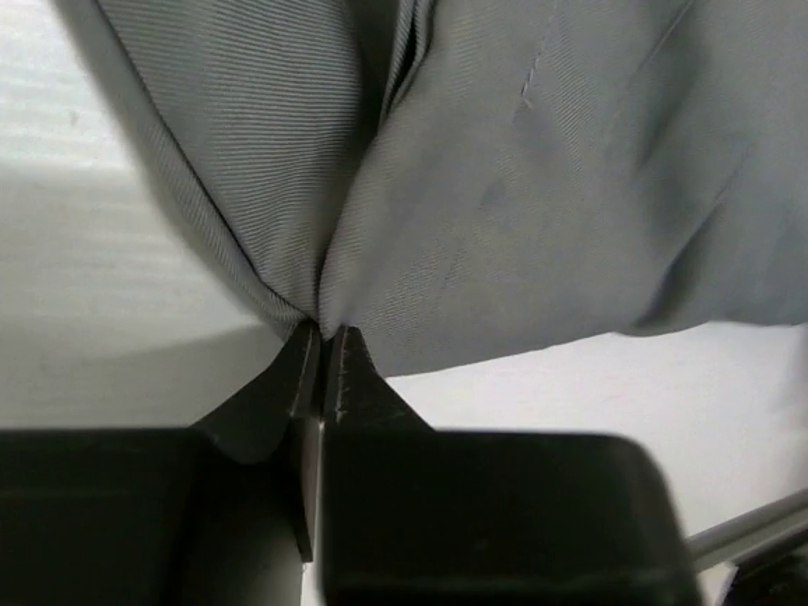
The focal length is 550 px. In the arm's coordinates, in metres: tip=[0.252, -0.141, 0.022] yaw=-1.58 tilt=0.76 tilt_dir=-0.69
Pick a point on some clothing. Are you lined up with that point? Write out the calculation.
Clothing: pixel (543, 147)
Going straight down, the gripper lands at: (313, 325)
Offset right in the image ≈ 0.082 m
Offset up in the image ≈ 0.048 m
Image right, in the arm's axes = (cos(yaw), sin(yaw)) = (cos(-1.58), sin(-1.58)) = (-0.009, -1.000)
Image up, in the arm's axes = (-sin(yaw), cos(yaw)) = (1.000, -0.009)
Move = offset right × image right + offset up × image up = 0.082 × (-0.009, -1.000) + 0.048 × (1.000, -0.009) = (0.047, -0.082) m
New position = tip + move = (0.252, -0.141) + (0.047, -0.082) = (0.299, -0.223) m
Length of the move = √(0.047² + (-0.082)²) = 0.095 m
Lined up (within 0.02 m)? 0.095 ≥ 0.02, so no
